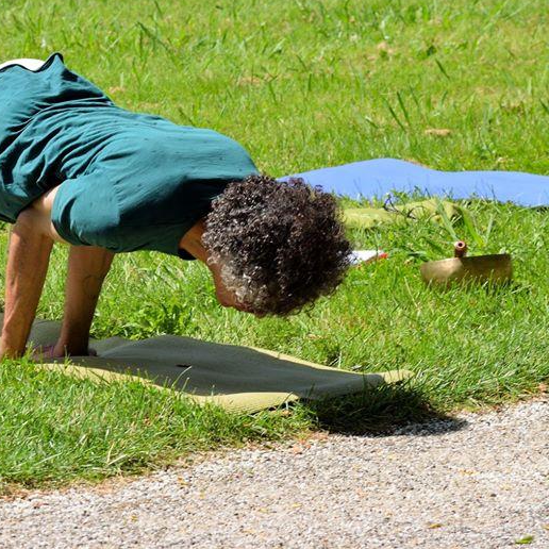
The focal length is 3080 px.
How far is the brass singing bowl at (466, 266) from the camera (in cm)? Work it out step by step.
Edges: (420, 266), (512, 262)
Physical size: about 27.8 cm
Size in pixels = sqrt((512 - 420)^2 + (266 - 262)^2) = 92 px
Distance from the camera = focal length * physical size / size in pixels = 3080 * 27.8 / 92 = 930.7 cm
